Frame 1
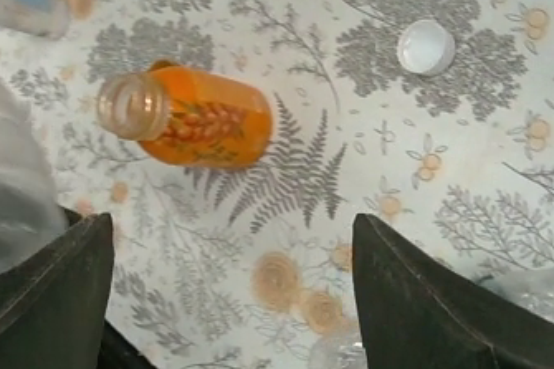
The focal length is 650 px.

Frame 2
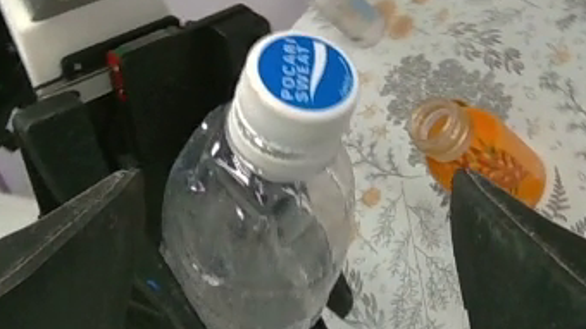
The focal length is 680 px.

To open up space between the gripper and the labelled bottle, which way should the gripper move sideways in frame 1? Right
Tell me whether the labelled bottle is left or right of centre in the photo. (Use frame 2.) Right
